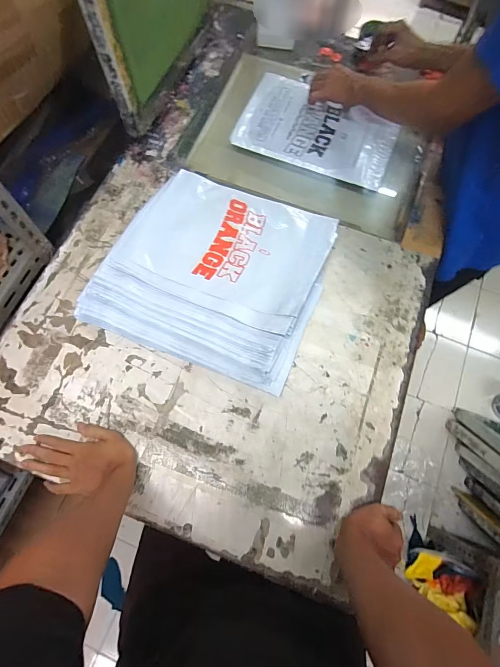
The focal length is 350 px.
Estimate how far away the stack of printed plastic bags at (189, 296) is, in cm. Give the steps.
Endpoints: (112, 245), (309, 320)
True size ≈ 39.9 cm
Size in pixels = √((309 − 112)² + (320 − 245)²) = 211 px
Depth = focal length × true size ÷ size in pixels = 350 × 39.9 ÷ 211 = 66.2 cm
